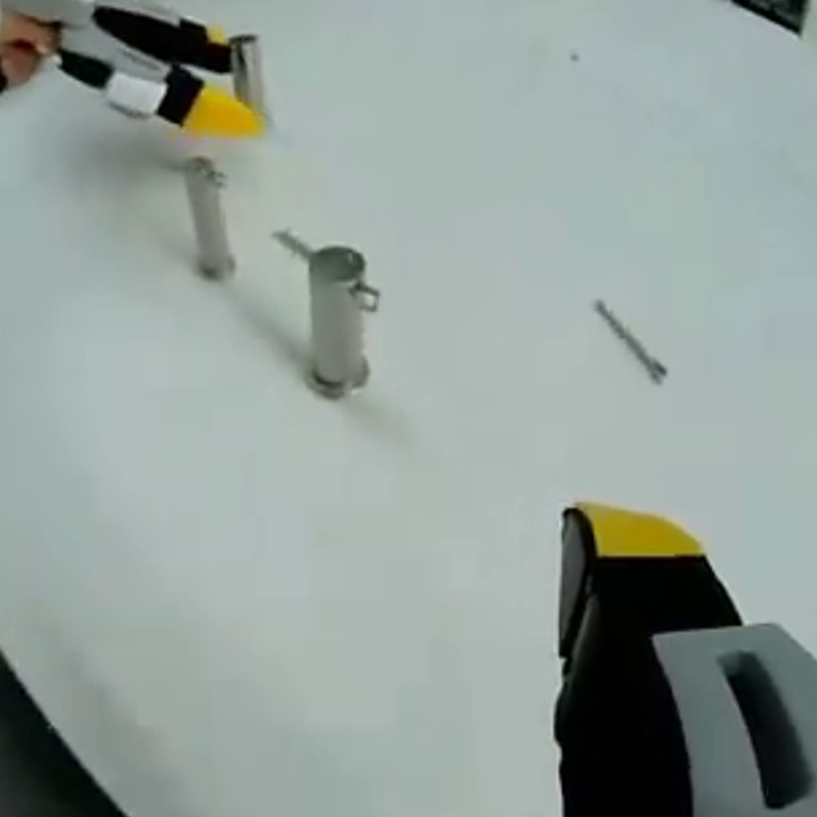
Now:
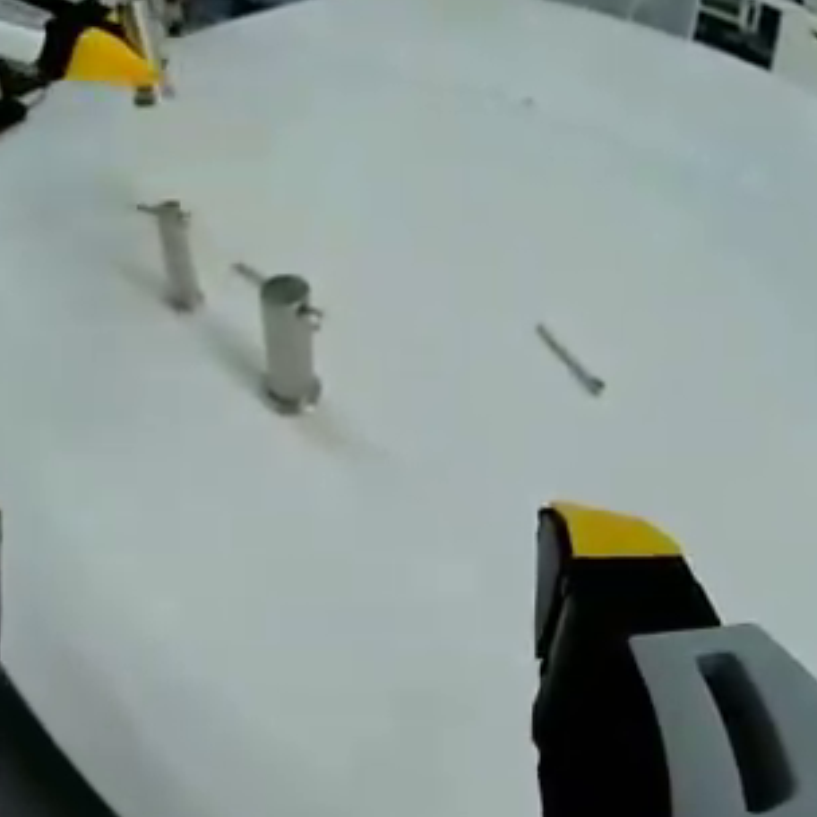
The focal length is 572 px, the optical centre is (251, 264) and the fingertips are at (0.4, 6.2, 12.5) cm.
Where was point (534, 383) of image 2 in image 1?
[592, 367]
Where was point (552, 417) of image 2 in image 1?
[610, 404]
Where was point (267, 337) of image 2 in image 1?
[313, 314]
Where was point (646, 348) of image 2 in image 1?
[702, 333]
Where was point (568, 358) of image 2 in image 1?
[630, 340]
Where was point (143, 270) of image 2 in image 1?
[172, 233]
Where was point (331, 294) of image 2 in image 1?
[383, 269]
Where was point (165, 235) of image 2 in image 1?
[194, 195]
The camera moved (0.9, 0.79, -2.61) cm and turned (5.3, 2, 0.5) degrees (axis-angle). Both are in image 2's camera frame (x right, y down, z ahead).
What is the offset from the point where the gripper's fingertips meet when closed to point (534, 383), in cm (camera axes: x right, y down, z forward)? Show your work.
In image 1: (592, 367)
Lens distortion: too large to triangulate
Depth by eye ≈ 24.5 cm
Right of the camera ≈ 13.5 cm
Down from the camera ≈ 5.7 cm
Offset = (right, down, depth) − fingertips = (13.5, 5.7, 24.5) − (0.4, 6.2, 12.5) = (13.1, -0.5, 12.0) cm
Would the fingertips close on that exact spot? no
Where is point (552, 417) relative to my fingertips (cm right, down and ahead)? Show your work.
In image 1: (610, 404)
Lens distortion: too large to triangulate
Depth by eye ≈ 22.8 cm
Right of the camera ≈ 13.7 cm
Down from the camera ≈ 7.0 cm
Offset = (right, down, depth) − fingertips = (13.7, 7.0, 22.8) − (0.4, 6.2, 12.5) = (13.3, 0.8, 10.3) cm
Would the fingertips close on that exact spot? no
